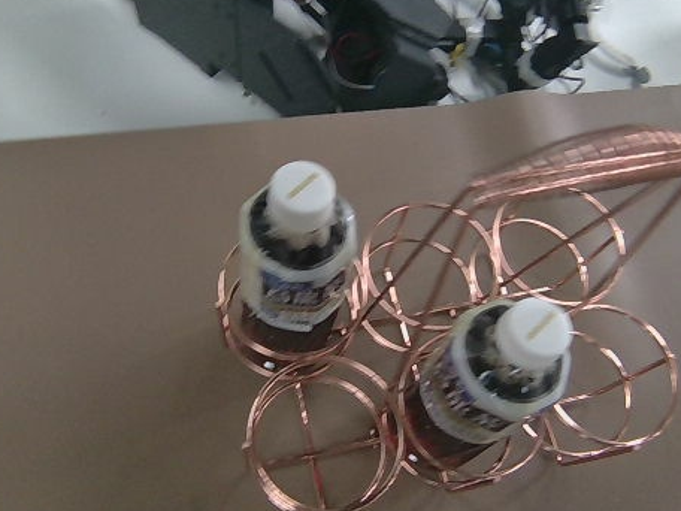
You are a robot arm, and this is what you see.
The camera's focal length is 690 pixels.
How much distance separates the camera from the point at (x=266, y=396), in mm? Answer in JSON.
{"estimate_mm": 540}

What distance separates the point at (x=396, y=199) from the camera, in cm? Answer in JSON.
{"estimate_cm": 62.7}

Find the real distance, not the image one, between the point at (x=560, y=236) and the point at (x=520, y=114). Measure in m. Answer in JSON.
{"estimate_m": 0.137}

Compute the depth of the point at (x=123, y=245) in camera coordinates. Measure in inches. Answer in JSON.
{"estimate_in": 24.0}

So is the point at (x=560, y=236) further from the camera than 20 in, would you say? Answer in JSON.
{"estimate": true}

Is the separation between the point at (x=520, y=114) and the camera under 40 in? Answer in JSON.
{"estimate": true}

